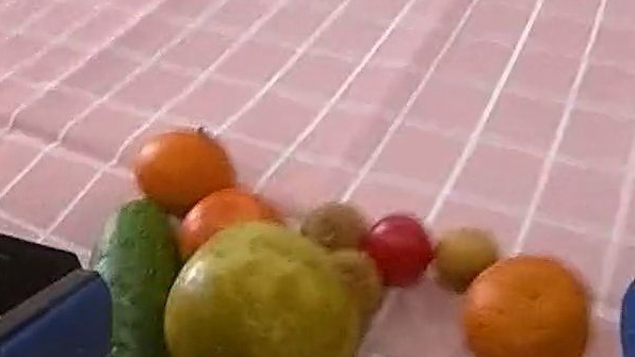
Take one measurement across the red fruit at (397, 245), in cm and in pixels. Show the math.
Real size ≈ 2.6 cm
Edges: (381, 220), (419, 278)
Size in pixels = √((419 - 381)² + (278 - 220)²) = 69 px
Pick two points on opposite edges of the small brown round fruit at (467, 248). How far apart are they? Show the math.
Real size ≈ 2.5 cm
Edges: (437, 277), (486, 232)
Size in pixels = √((486 - 437)² + (277 - 232)²) = 67 px
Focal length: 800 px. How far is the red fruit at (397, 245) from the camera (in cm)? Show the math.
Distance from the camera = focal length × real size / size in pixels = 800 × 2.6 / 69 = 30.1 cm
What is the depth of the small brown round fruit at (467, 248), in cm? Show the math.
Distance from the camera = focal length × real size / size in pixels = 800 × 2.5 / 67 = 29.9 cm
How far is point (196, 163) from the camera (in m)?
0.32
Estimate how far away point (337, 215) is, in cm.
30.5
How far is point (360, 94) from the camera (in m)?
0.41
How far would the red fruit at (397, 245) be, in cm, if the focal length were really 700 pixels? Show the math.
Distance from the camera = focal length × real size / size in pixels = 700 × 2.6 / 69 = 26.4 cm
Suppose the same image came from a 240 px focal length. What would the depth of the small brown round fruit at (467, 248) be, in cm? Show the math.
Distance from the camera = focal length × real size / size in pixels = 240 × 2.5 / 67 = 9.0 cm
